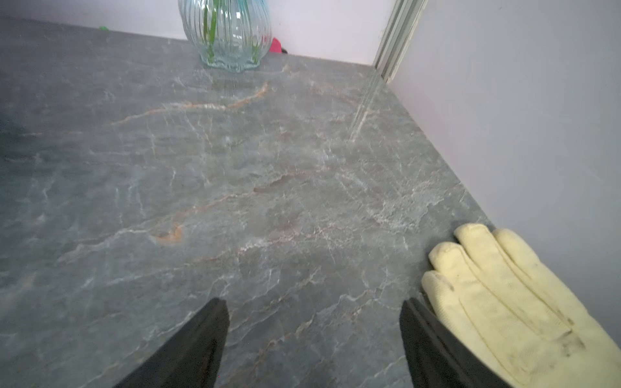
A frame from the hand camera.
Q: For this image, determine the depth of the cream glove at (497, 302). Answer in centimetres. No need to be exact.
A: 17
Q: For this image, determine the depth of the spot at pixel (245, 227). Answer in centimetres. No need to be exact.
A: 18
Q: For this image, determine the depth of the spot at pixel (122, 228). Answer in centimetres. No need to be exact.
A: 16
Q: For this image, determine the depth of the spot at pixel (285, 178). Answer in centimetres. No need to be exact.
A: 22
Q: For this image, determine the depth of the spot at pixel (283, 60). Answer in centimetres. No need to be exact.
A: 38
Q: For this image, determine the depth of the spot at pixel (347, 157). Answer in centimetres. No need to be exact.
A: 26
